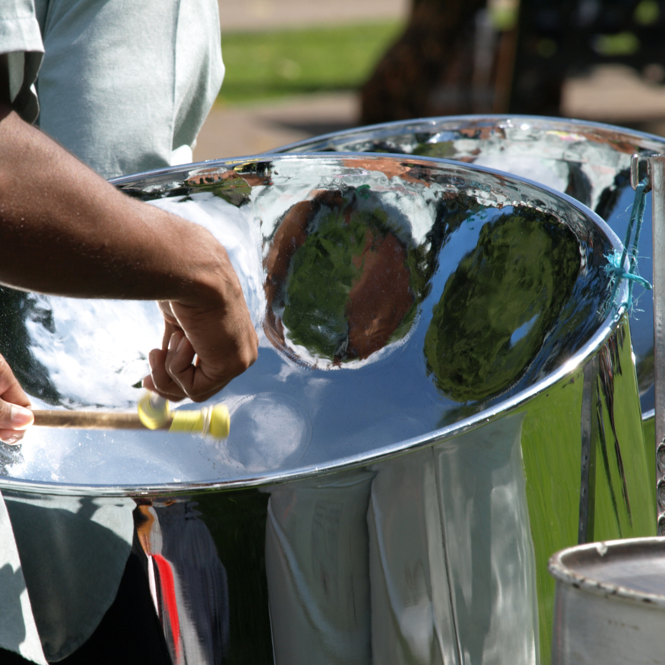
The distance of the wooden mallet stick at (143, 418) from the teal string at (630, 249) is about 16.6 inches.
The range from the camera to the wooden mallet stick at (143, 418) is 46.7 inches.
